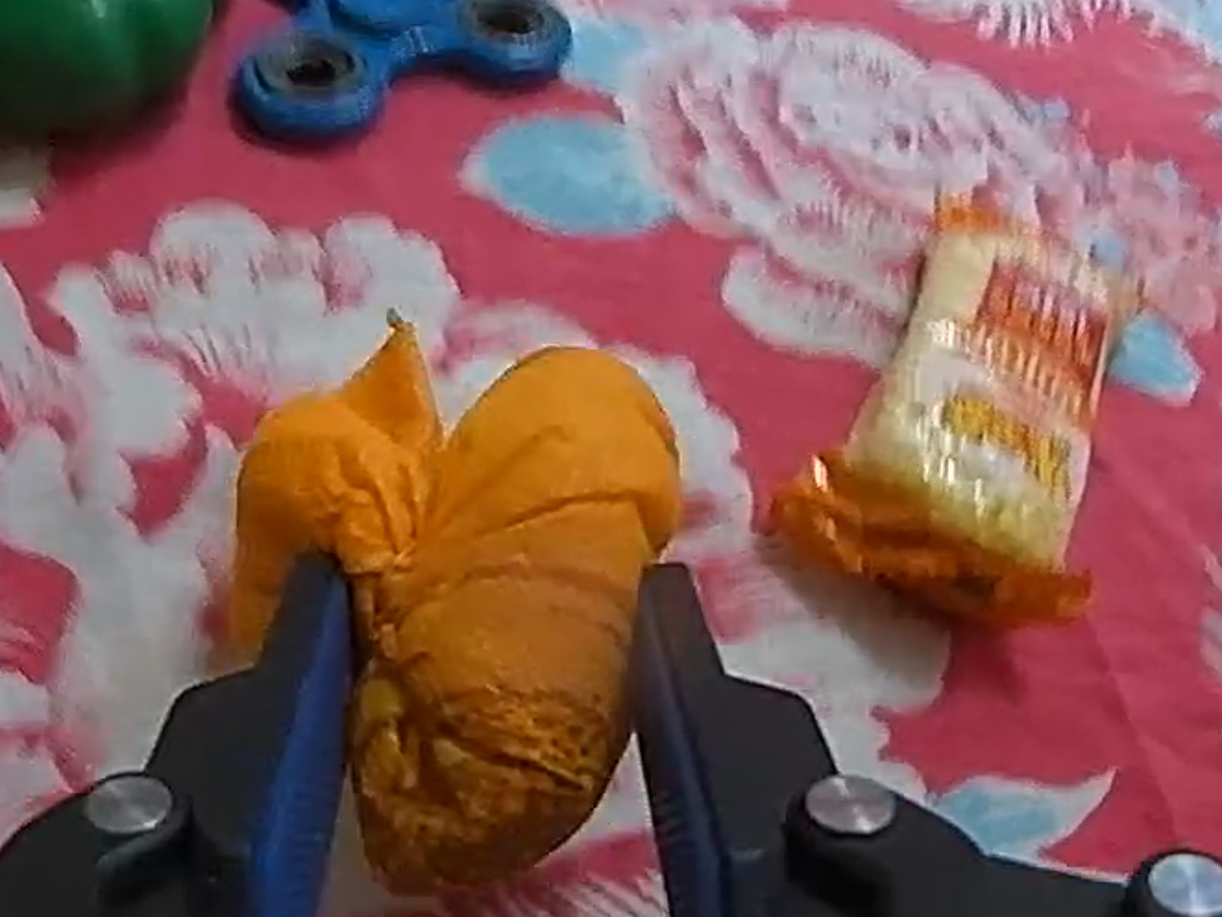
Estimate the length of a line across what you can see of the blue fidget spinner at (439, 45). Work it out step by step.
True span ≈ 5.7 cm
Opposite edges: (285, 20), (562, 66)
Span in the image = √((562 - 285)² + (66 - 20)²) = 281 px
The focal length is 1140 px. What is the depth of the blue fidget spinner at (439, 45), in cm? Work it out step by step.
Depth = focal length × true span / span in the image = 1140 × 5.7 / 281 = 23.1 cm
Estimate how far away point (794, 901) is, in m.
0.070
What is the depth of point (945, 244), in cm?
20.2
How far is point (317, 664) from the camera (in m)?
0.097
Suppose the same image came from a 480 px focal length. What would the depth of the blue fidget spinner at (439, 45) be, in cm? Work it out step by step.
Depth = focal length × true span / span in the image = 480 × 5.7 / 281 = 9.7 cm
